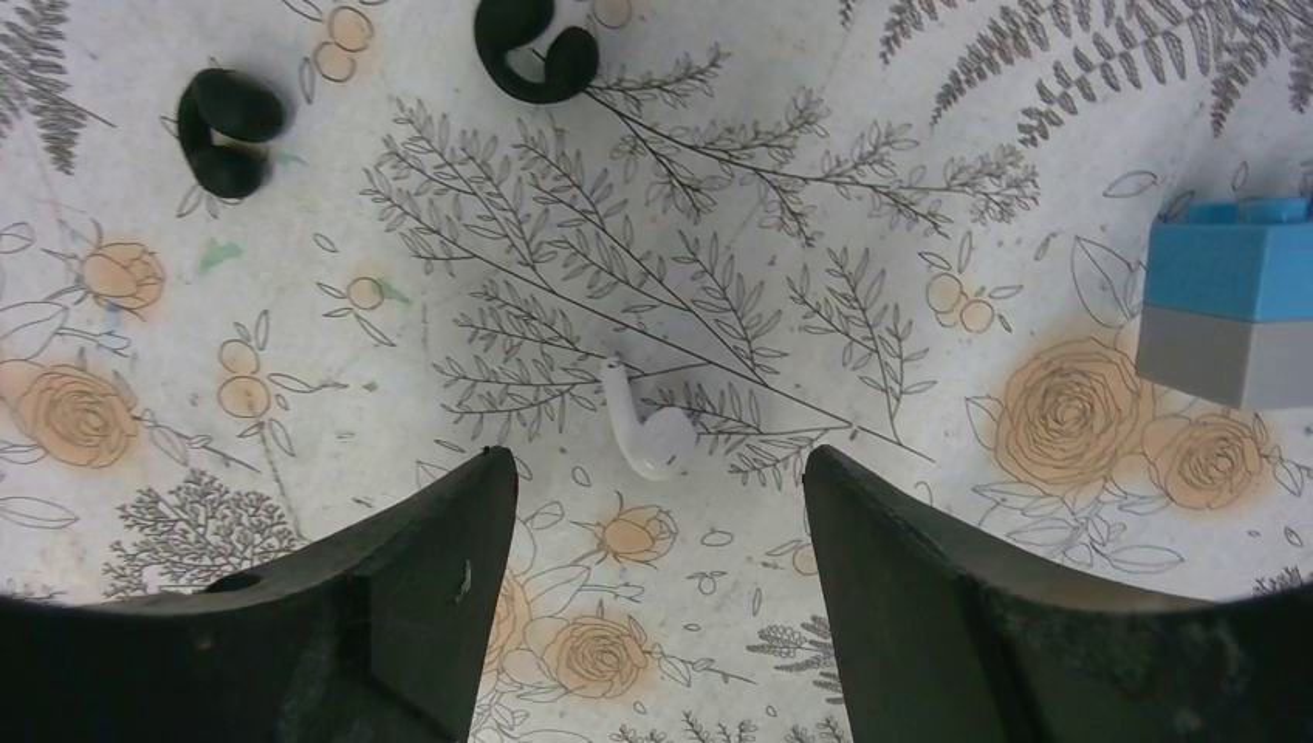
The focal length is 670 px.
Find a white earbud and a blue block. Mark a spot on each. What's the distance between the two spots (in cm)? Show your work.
White earbud: at (658, 441), depth ≈ 16.2 cm
Blue block: at (1228, 270), depth ≈ 13.9 cm
Difference across the image ≈ 12.6 cm
Depth difference = 16.2 − 13.9 = 2.3 cm
Total distance = √(difference across the image² + depth difference²) = √(12.6² + 2.3²) = 12.8 cm
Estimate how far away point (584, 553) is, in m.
0.178
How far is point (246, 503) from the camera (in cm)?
17.4
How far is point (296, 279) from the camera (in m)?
0.160
